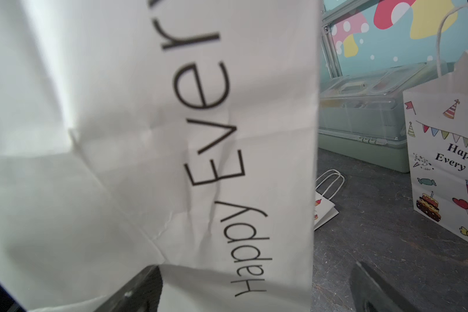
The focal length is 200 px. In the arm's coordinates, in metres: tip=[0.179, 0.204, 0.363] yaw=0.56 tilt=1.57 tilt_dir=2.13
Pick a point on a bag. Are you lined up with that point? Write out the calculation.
Bag: at (143, 124)
Going straight down, the gripper lands at: (256, 281)
Gap right in the picture ≈ 0.000 m
Gap up in the picture ≈ 0.000 m
Picture right, in the arm's axes = (cos(yaw), sin(yaw)) = (cos(0.56), sin(0.56)) = (0.847, 0.531)
Picture up, in the arm's axes = (-sin(yaw), cos(yaw)) = (-0.531, 0.847)
Move = gap right × picture right + gap up × picture up = 0.000 × (0.847, 0.531) + 0.000 × (-0.531, 0.847) = (0.000, 0.000) m
Goal = tip + move = (0.179, 0.204) + (0.000, 0.000) = (0.179, 0.204) m
Length of the move = √(0.000² + 0.000²) = 0.000 m
Lined up (within 0.02 m)? 0.000 < 0.02, so yes
